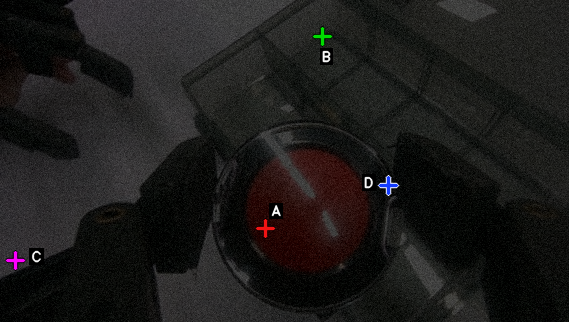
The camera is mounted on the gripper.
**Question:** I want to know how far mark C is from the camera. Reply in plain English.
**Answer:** From the lens, mark C is about 21.8 cm away.

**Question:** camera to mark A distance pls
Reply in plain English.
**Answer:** In camera coordinates, mark A has a depth of 8.5 cm.

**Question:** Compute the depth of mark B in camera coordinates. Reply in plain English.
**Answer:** Mark B has a depth from the camera of 24.1 cm.

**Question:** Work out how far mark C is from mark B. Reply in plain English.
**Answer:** The straight-line distance between mark C and mark B is 29.5 cm.

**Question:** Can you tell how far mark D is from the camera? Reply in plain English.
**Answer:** The distance between the camera and mark D comes out to 8.7 cm.

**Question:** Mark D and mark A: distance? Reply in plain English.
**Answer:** The estimated distance from mark A to mark D is 3.8 cm.

